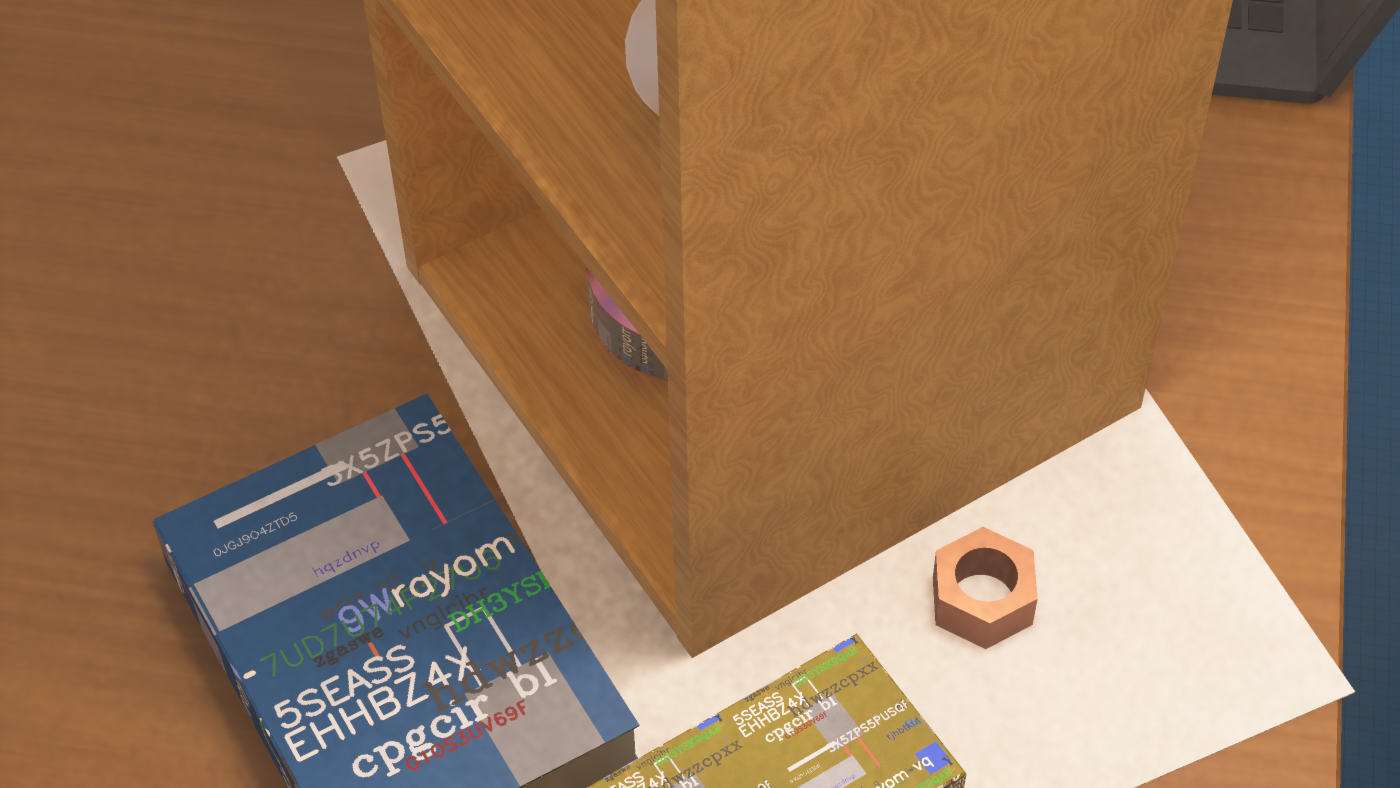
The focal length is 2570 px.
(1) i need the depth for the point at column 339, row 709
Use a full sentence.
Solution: The scene depth at the point at column 339, row 709 is 96.1 centimetres.
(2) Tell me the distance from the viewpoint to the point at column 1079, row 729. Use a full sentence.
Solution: The point at column 1079, row 729 is at a depth of 99.0 centimetres.
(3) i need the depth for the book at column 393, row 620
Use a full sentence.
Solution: In camera coordinates, the book at column 393, row 620 has a depth of 98.4 centimetres.
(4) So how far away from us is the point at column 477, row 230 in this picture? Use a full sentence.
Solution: From where the picture was taken, the point at column 477, row 230 is about 111.5 centimetres away.
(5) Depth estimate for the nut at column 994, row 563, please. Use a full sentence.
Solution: The nut at column 994, row 563 has a depth from the camera of 102.2 centimetres.
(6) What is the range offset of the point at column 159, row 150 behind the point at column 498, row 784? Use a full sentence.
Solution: The distance from the camera to the point at column 159, row 150 minus the distance to the point at column 498, row 784 comes out to 22.5 centimetres.
